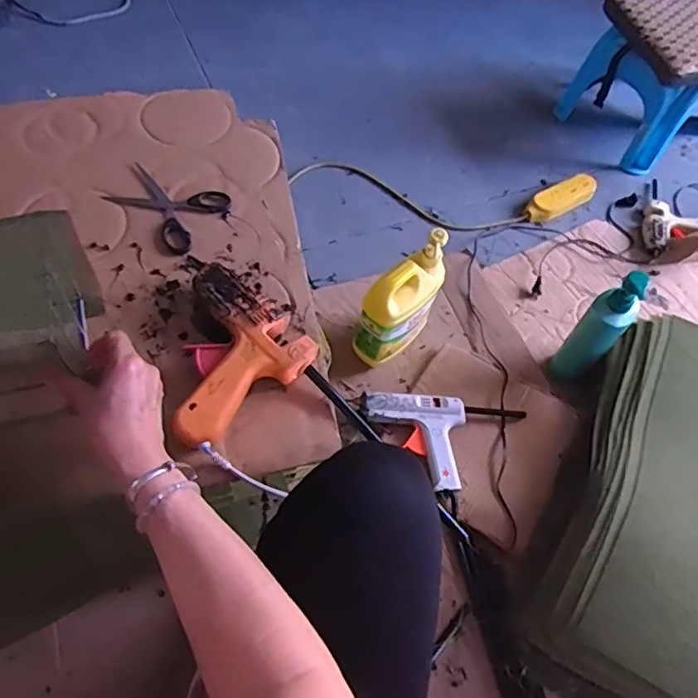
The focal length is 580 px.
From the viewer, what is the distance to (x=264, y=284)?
677 mm

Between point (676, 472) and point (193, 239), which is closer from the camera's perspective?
point (193, 239)

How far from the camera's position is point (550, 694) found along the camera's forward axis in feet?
2.555

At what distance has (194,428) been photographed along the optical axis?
1.775 ft

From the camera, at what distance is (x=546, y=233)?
124.1 cm

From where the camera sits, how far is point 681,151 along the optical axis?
1.446m

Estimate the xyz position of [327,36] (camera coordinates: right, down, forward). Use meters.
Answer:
(-0.061, -0.864, 1.591)

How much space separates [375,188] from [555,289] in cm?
44.0

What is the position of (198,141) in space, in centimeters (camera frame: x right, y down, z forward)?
(-20.1, -27.8, 77.1)

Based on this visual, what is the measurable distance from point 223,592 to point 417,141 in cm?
122.5

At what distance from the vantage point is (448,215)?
4.129 feet

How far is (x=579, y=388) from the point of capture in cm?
101.0

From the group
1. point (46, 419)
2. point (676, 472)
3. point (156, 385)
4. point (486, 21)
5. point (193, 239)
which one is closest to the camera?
point (156, 385)

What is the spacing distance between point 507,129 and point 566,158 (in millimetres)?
160

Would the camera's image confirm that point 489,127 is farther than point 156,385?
Yes

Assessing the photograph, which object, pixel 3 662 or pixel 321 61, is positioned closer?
pixel 3 662

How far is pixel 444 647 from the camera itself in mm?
796

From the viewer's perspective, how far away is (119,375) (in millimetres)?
469

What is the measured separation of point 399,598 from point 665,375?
0.681 metres

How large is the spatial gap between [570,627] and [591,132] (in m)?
1.199

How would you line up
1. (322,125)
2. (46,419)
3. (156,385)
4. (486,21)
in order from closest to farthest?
(156,385)
(46,419)
(322,125)
(486,21)

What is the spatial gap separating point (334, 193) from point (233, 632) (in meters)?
1.019

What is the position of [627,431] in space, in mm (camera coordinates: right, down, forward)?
(410, 121, 848)
